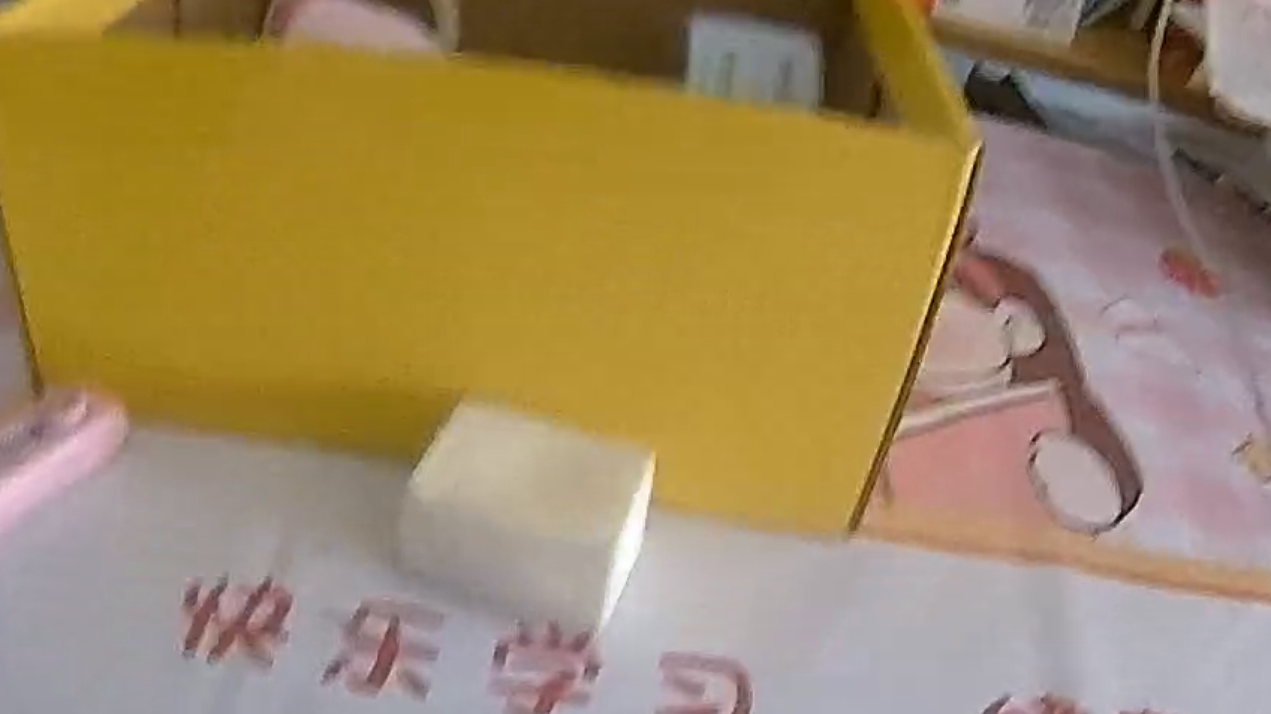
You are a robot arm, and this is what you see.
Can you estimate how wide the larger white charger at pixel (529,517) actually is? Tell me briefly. Something like 0.054 metres.
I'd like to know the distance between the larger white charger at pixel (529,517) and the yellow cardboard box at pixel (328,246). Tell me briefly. Around 0.078 metres.
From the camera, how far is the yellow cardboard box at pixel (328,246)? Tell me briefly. 0.254 metres from the camera.
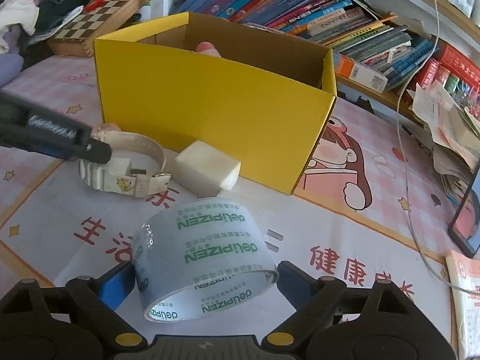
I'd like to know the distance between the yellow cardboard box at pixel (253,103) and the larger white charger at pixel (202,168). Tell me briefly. Around 0.073 metres.
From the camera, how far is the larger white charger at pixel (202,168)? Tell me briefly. 0.226 metres from the camera.
